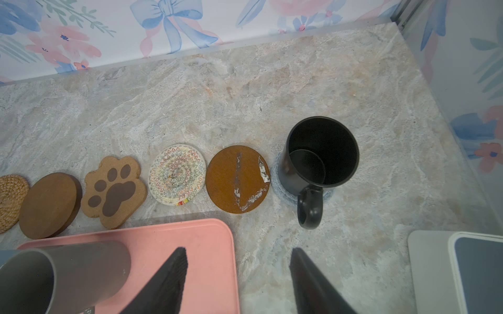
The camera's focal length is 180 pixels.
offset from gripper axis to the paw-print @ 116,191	21 centimetres to the left, 11 centimetres down
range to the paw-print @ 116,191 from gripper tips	31 centimetres
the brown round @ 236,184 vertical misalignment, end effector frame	8 centimetres down
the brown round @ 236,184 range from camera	29 centimetres
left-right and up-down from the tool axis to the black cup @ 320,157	14 centimetres to the right, 4 centimetres down
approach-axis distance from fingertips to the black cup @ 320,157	19 centimetres
